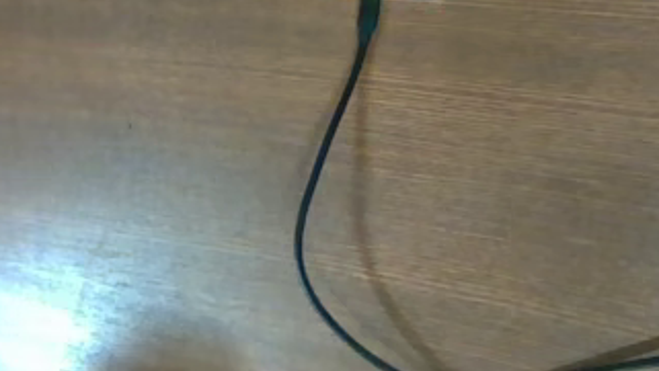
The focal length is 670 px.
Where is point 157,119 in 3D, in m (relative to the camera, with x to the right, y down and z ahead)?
(-0.102, -0.039, 0.404)

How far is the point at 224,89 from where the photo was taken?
15.19 inches

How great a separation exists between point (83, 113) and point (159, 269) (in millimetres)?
109

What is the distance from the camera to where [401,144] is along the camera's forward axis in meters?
0.348

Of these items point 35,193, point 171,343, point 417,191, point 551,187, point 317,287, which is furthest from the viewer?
point 35,193

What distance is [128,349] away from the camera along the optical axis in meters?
0.419

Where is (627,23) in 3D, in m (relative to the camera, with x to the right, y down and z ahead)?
(0.140, -0.076, 0.303)

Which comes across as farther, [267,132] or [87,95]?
[87,95]

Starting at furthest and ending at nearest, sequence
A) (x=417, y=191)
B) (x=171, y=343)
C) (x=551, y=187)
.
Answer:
(x=171, y=343)
(x=417, y=191)
(x=551, y=187)

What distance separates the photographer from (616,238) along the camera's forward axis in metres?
0.309

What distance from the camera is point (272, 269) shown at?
379 mm

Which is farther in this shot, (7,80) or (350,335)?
(7,80)

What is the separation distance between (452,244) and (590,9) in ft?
0.437

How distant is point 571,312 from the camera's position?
0.318 m

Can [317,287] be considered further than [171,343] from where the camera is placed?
No

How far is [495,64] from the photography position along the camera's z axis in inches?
12.88

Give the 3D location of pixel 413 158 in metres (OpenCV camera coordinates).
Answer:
(0.044, -0.014, 0.346)

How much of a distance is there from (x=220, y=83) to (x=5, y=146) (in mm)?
165

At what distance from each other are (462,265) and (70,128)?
25.9cm

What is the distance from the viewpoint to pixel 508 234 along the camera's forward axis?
1.078ft

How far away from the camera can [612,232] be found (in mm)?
310

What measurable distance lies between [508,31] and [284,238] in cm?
16.3

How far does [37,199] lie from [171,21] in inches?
5.84
